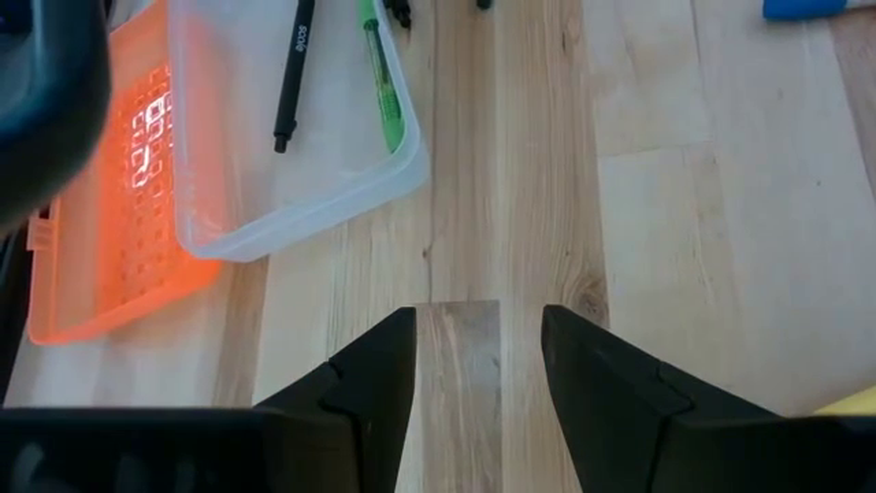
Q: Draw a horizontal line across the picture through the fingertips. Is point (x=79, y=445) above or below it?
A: below
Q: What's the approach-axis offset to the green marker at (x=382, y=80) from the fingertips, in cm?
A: about 15.8 cm
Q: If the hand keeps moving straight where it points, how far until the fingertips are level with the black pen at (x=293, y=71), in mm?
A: about 186 mm
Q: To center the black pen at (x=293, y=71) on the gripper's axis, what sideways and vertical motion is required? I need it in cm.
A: left: 9.9 cm, then up: 6.6 cm
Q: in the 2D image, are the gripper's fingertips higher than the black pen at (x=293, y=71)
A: no
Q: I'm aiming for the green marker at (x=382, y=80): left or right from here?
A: left
